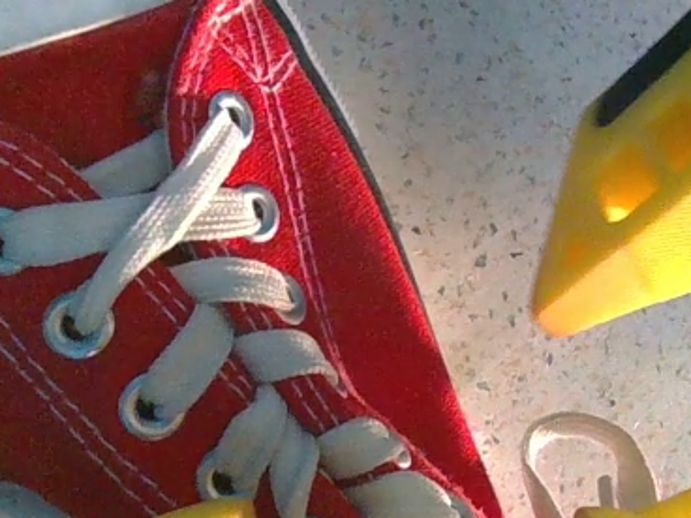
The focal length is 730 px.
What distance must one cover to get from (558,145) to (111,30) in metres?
0.135

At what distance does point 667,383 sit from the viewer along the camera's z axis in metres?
0.219

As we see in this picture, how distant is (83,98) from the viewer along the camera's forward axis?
11.3 cm

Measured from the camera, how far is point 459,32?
0.195m

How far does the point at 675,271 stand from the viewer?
126mm

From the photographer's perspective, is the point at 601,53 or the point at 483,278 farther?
the point at 601,53

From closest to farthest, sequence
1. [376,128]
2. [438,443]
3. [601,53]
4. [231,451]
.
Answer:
[231,451] → [438,443] → [376,128] → [601,53]

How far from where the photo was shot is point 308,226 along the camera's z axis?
13.5cm

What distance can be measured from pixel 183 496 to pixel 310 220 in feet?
0.173

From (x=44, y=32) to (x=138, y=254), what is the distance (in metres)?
0.034

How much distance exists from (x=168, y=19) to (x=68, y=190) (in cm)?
3.2

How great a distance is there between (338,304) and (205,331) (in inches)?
1.28

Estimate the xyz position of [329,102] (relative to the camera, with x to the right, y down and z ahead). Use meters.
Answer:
(-0.003, -0.030, 0.142)

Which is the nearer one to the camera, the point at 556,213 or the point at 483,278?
the point at 556,213

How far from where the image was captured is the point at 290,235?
13.2 centimetres

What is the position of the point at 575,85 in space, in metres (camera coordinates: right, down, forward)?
(0.068, -0.051, 0.213)

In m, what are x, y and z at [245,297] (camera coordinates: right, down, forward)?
(-0.015, 0.006, 0.115)

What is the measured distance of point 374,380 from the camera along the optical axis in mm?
138

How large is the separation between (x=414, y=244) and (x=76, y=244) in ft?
0.310

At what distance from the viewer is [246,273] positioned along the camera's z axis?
0.386 ft

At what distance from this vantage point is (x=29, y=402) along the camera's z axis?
108mm

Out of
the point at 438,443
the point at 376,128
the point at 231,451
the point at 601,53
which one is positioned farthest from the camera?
the point at 601,53

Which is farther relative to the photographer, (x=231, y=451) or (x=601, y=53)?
(x=601, y=53)
